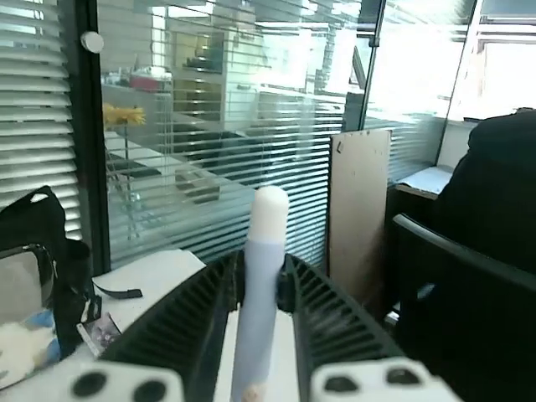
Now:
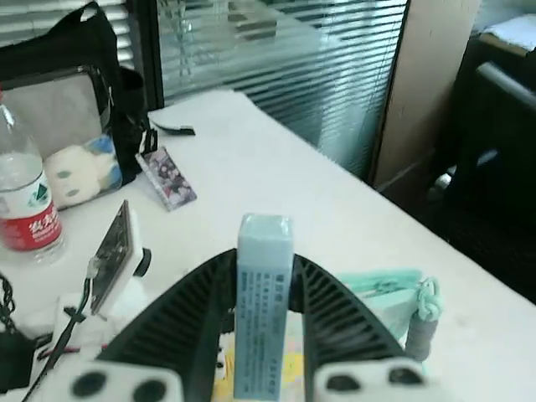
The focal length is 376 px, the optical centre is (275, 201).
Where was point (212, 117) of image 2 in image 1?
[159, 277]
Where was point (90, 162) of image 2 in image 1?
[25, 339]
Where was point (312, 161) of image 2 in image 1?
hidden
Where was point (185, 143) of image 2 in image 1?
[130, 307]
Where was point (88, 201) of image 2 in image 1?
[19, 382]
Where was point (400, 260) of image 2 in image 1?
out of view
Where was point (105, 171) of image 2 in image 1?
[41, 347]
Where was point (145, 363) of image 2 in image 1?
on the gripper
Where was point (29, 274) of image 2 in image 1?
out of view
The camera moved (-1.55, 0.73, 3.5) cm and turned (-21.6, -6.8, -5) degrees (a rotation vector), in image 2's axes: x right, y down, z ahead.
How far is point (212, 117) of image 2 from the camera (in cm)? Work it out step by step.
Match in image 1: (159, 277)
Lens distortion: small
Corrected for the turn = (159, 277) rotated by (21.6, 6.8, 5) degrees = (207, 125)
Disparity in y = 125 - 117 = 8 px, too small to triangulate
Depth by eye ≈ 76.9 cm
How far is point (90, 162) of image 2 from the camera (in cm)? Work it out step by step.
Match in image 1: (25, 339)
Lens distortion: small
Corrected for the turn = (25, 339) rotated by (21.6, 6.8, 5) degrees = (92, 170)
Disparity in y = 170 - 162 = 8 px, too small to triangulate
Depth by eye ≈ 53.6 cm
